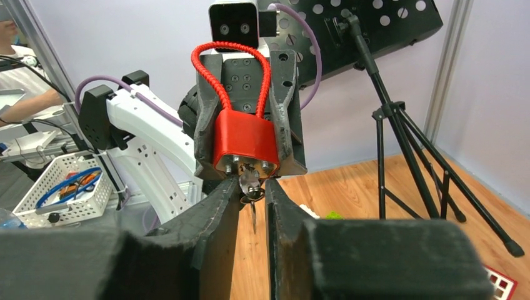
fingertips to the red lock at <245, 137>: 2.6 centimeters
